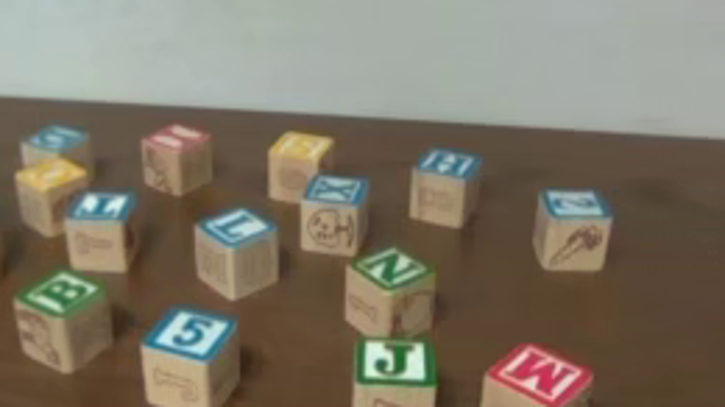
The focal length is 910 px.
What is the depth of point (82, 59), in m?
0.649
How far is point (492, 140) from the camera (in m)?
0.585
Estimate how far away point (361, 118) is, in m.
0.618
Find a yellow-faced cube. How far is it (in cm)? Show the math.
Pixel: (48, 185)
Edge pixels: (29, 223), (63, 160)
Size in pixels = √((63 - 29)² + (223 - 160)²) = 72 px
Physical size ≈ 4.0 cm
Distance from the camera = focal length · physical size / size in pixels = 910 · 4.0 / 72 = 50.6 cm
